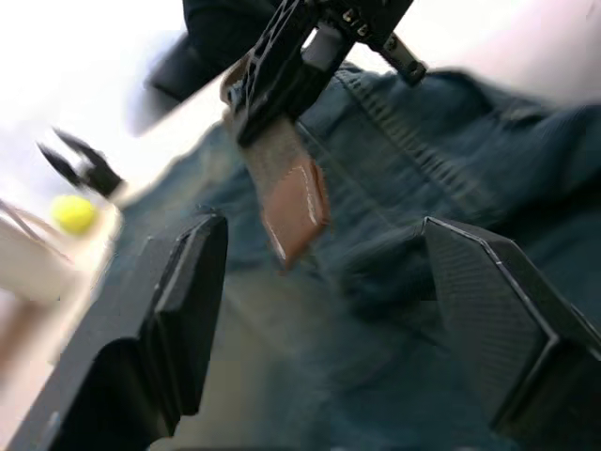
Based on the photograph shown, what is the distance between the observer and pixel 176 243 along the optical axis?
0.239 ft

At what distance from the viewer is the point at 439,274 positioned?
0.094 m

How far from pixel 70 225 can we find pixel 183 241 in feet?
2.179

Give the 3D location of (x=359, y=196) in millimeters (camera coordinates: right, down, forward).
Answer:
(37, -16, 226)

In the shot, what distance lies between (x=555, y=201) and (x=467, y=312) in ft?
0.353

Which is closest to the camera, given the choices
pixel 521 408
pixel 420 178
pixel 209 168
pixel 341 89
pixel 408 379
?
pixel 521 408

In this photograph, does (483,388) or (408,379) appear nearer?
(483,388)

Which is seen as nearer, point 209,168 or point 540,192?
point 540,192

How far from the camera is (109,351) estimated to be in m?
0.055

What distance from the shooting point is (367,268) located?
0.183 m

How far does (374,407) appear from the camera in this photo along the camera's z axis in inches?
5.81

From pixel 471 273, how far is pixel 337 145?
20.8cm

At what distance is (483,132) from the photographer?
0.194 m

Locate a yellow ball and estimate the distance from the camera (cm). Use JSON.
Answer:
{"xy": [74, 213], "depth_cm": 62.4}

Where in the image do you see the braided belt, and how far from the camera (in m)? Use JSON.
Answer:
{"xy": [290, 193], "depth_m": 0.171}

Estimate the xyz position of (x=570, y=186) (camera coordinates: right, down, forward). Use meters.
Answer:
(0.113, -0.015, 0.151)

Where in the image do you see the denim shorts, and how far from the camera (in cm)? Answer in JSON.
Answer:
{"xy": [451, 178], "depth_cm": 18.7}

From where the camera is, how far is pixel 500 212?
163 millimetres

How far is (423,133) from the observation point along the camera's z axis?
22.4cm

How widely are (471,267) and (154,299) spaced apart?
6.2cm
